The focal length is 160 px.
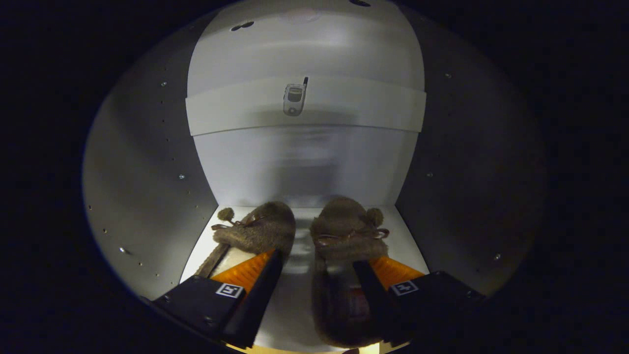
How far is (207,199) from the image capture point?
22.5 centimetres

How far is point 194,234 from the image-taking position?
0.580 feet

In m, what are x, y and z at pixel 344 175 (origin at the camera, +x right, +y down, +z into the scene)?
(0.038, -0.013, 0.238)

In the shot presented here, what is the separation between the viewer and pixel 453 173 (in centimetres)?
14.0

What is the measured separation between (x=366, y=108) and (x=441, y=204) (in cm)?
16.9

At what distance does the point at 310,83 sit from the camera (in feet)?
0.499

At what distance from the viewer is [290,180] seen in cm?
23.8

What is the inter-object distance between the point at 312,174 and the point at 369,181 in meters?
0.091

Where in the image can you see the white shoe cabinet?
(147, 196)

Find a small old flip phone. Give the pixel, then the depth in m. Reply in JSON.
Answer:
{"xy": [294, 98], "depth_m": 0.163}

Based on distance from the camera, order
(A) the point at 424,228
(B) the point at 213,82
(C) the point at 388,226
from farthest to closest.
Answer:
(C) the point at 388,226, (A) the point at 424,228, (B) the point at 213,82

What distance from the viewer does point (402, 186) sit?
262 mm

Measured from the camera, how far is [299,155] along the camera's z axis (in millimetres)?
211

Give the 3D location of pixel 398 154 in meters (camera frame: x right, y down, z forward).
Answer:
(0.121, -0.051, 0.219)

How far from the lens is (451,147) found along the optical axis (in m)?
0.138

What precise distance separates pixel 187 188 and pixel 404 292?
0.266 metres

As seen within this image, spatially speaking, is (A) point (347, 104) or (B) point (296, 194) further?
(B) point (296, 194)

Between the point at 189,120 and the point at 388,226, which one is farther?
the point at 388,226

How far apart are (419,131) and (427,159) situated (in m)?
0.051

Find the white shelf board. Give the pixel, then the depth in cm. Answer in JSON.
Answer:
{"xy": [245, 114], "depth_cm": 16.8}
